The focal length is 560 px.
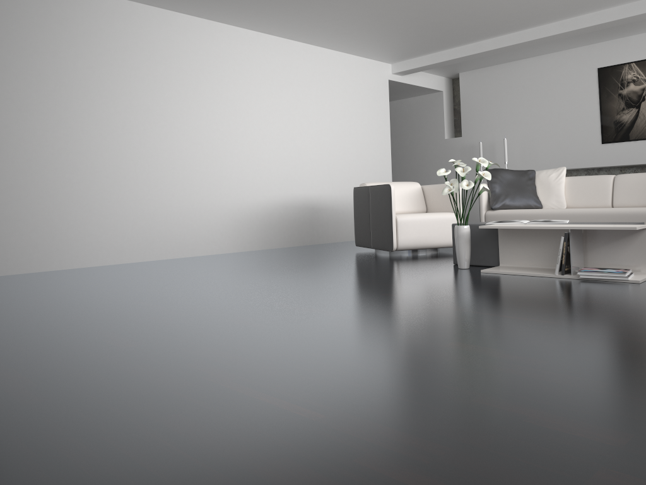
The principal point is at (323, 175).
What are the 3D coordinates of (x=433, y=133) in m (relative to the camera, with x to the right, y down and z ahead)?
(1.82, -0.69, 9.15)

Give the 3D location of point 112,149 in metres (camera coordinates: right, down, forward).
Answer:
(-1.94, -0.24, 5.13)

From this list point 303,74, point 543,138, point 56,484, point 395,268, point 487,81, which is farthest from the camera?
point 487,81

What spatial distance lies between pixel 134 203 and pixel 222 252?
3.66ft

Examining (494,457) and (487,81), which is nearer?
(494,457)

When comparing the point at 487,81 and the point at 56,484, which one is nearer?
the point at 56,484

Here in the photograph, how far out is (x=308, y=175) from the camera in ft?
22.4

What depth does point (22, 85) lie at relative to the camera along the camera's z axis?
4628mm

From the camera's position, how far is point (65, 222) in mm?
4805

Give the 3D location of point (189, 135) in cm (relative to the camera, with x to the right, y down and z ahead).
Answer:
(-137, -41, 571)

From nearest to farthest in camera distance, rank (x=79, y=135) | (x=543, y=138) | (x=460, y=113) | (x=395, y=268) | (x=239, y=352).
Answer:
1. (x=239, y=352)
2. (x=395, y=268)
3. (x=79, y=135)
4. (x=543, y=138)
5. (x=460, y=113)

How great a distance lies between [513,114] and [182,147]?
4.94 meters

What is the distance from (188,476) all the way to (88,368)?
0.88 meters

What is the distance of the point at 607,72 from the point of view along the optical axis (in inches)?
284

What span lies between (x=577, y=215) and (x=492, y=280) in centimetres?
217

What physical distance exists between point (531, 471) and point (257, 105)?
18.4ft

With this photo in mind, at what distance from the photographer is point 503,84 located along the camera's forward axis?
27.1ft

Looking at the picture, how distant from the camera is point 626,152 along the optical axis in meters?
7.05

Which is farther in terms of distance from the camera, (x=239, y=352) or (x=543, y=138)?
(x=543, y=138)

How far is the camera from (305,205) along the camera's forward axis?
267 inches

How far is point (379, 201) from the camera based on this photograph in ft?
17.1

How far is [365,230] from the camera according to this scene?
5.50 metres

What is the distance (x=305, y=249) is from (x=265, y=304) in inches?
134
